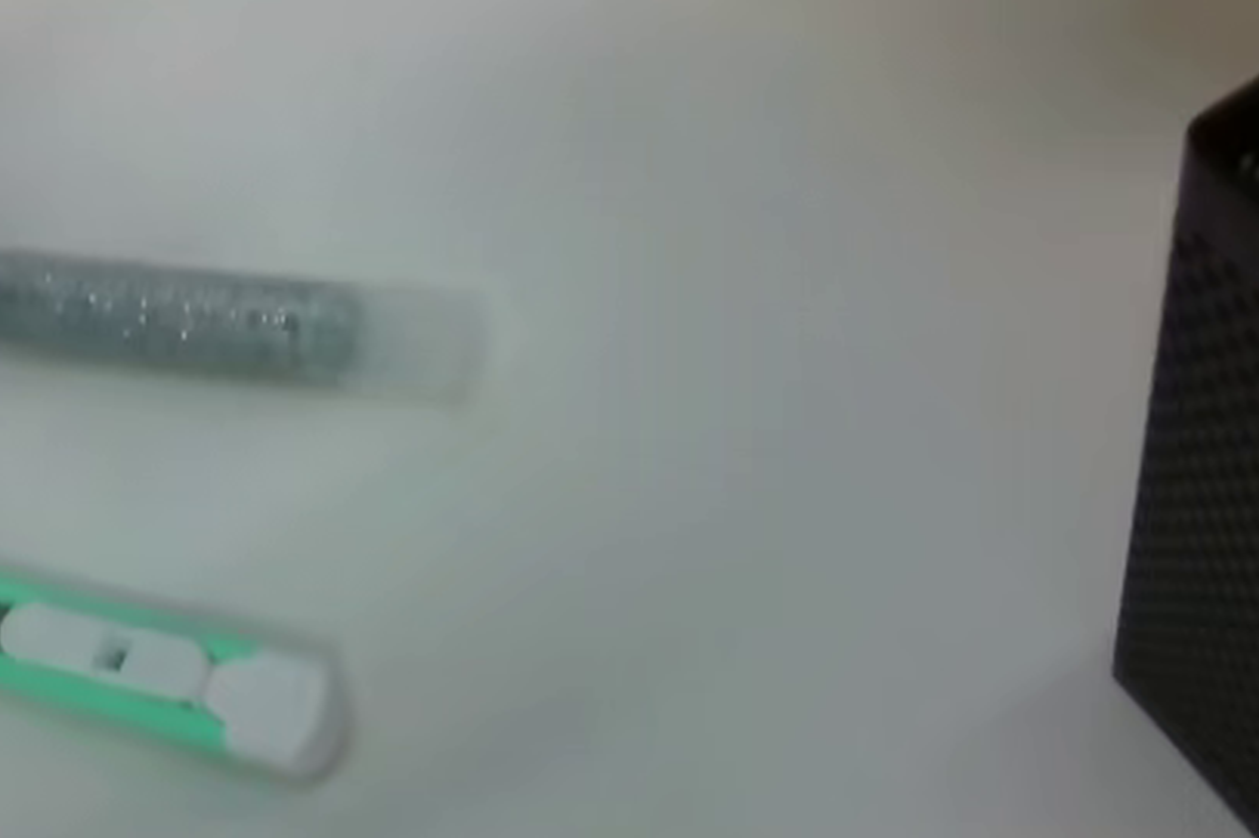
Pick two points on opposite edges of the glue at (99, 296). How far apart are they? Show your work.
Actual span ~ 1.6 cm
Endpoints: (93, 364), (103, 259)
Apparent span = sqrt((103 - 93)**2 + (364 - 259)**2) = 105 px
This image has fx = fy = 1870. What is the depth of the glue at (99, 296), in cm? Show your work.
Distance = focal length * actual span / apparent span = 1870 * 1.6 / 105 = 28.5 cm
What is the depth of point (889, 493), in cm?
24.6
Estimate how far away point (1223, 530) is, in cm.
17.3
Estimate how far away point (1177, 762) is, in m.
0.222
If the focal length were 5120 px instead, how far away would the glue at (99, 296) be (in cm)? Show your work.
Distance = focal length * actual span / apparent span = 5120 * 1.6 / 105 = 78.0 cm
